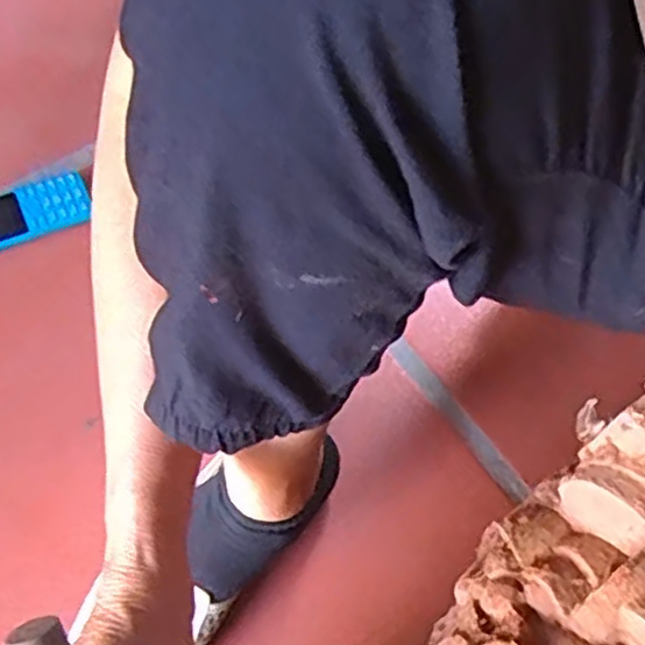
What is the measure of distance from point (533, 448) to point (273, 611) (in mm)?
255

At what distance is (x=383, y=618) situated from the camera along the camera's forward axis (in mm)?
522

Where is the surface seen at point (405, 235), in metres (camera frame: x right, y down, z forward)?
(0.022, -0.023, 0.213)

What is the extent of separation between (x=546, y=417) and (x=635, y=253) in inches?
12.45

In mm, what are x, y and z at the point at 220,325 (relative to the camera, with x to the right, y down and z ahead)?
(-33, 1, 248)

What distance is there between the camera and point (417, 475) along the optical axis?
1.859ft

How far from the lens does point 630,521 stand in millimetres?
357

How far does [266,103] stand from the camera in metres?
0.178

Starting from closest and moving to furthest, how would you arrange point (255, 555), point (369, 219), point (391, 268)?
1. point (369, 219)
2. point (391, 268)
3. point (255, 555)

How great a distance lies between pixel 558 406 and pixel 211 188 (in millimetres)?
487

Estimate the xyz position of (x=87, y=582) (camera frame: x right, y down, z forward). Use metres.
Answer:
(-0.167, 0.184, 0.520)

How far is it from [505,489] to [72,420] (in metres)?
0.332

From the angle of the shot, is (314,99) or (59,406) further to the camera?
(59,406)

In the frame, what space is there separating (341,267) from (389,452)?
1.185 ft

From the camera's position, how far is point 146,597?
1.040ft

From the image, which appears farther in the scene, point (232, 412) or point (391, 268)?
point (232, 412)

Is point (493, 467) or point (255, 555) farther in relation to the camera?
point (493, 467)

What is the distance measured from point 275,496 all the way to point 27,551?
0.214 metres

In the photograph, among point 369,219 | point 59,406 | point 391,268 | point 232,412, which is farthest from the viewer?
point 59,406

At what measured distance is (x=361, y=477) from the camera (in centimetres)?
55.9

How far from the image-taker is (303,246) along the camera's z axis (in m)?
0.217

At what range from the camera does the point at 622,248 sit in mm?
322

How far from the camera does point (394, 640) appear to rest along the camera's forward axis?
514mm
